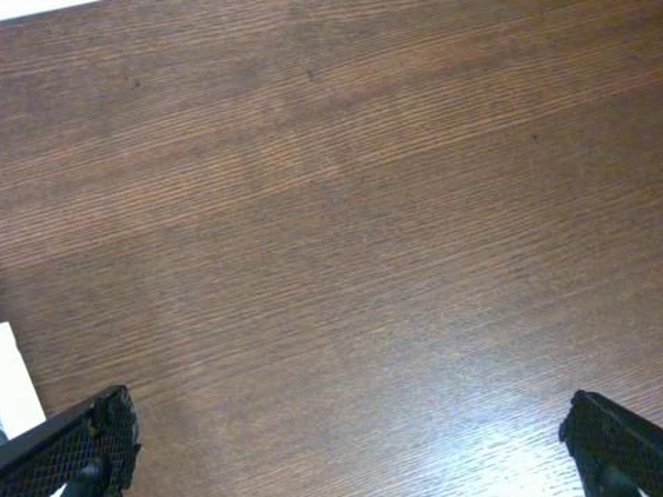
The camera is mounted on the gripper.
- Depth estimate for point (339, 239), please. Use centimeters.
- Estimated at 29.9cm.
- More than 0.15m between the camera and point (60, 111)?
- Yes.
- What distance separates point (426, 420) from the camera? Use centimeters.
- That's 29.8cm.
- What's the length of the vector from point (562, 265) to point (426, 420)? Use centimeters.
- approx 14.7cm
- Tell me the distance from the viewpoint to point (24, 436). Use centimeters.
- I'd estimate 7.2cm.
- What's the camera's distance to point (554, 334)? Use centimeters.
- Point (554, 334) sits about 31.1cm away.
